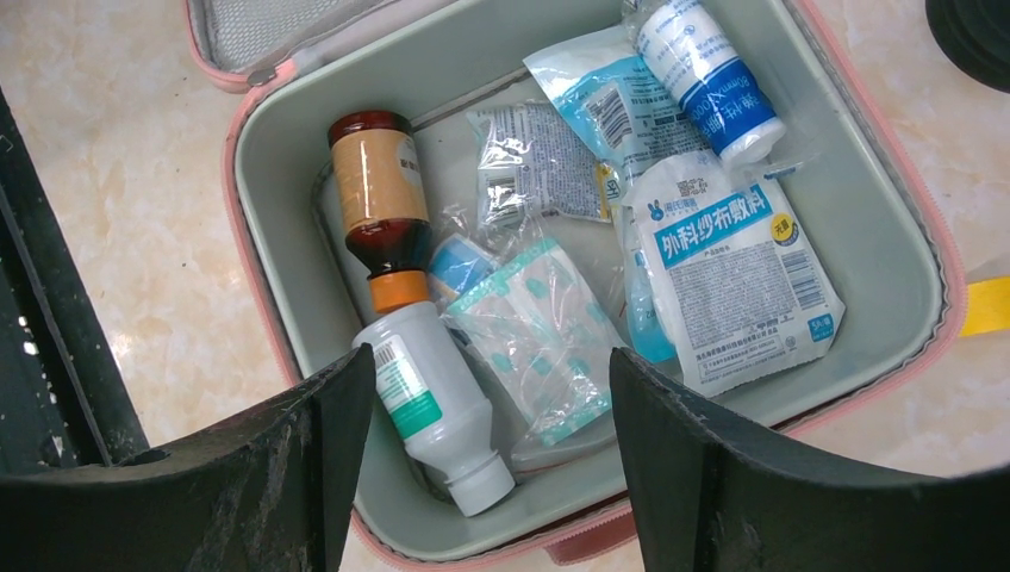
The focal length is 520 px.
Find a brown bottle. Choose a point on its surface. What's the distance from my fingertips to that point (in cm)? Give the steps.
Where the fingertips would meet: at (491, 360), depth: about 14.9 cm
Brown bottle: at (387, 227), depth: about 25.3 cm
Forward = object depth - fingertip depth = 25.3 - 14.9 = 10.4 cm
Right of the fingertips: about -5.4 cm
Down from the fingertips: about -5.1 cm
Total distance = sqrt(forward^2 + right^2 + down^2) = sqrt(10.4^2 + (-5.4)^2 + (-5.1)^2) = 12.8 cm
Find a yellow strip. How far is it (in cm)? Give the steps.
Position in the image: (986, 292)
Edges: (985, 281), (985, 333)
Size in pixels = 333 - 281 = 52 px
Actual size: about 2.5 cm
Depth = focal length * actual size / size in pixels = 520 * 2.5 / 52 = 25.0 cm
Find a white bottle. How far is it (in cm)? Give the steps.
Position in the image: (436, 404)
Edges: (399, 431), (480, 390)
Size in pixels = sqrt((480 - 399)^2 + (431 - 390)^2) = 91 px
Actual size: about 4.1 cm
Depth = focal length * actual size / size in pixels = 520 * 4.1 / 91 = 23.4 cm
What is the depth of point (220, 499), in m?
0.066
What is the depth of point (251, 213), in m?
0.223
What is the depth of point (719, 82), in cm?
22.7
